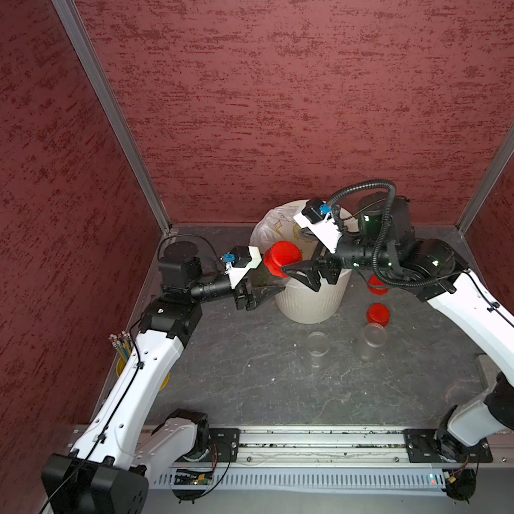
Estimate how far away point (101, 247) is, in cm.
87.6
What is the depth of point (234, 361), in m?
0.887
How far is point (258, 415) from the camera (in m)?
0.804
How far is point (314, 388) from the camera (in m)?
0.848
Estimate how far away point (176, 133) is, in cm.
97.3
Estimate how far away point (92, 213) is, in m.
0.838
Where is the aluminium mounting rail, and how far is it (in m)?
(260, 446), 0.767 m
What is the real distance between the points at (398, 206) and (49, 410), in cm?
85.6
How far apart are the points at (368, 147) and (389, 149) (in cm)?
6.9
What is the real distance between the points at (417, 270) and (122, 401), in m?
0.446
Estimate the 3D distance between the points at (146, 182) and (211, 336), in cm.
58.7
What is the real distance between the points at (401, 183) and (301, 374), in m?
0.728
